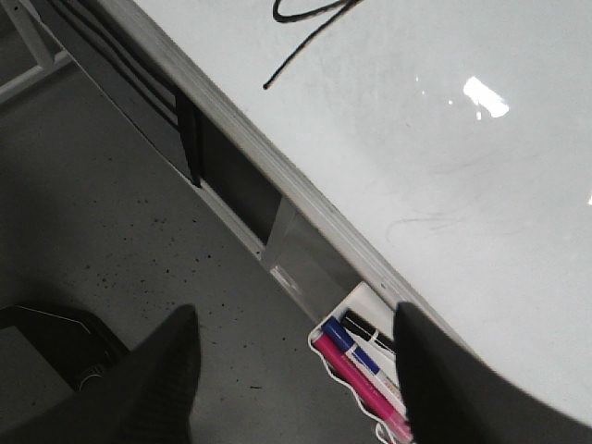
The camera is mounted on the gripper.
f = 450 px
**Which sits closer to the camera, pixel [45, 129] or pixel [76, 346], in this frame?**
Pixel [76, 346]

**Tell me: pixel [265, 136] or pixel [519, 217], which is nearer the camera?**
Pixel [519, 217]

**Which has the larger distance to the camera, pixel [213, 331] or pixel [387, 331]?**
Pixel [213, 331]

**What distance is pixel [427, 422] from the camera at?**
Approximately 90 mm

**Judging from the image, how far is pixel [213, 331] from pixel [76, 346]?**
Approximately 285 mm

